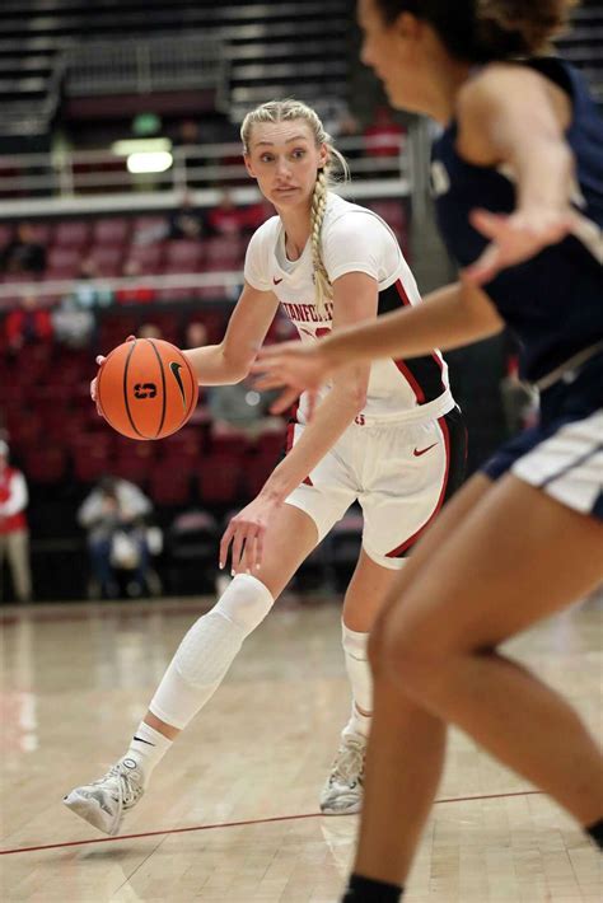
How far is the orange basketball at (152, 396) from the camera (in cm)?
400.4
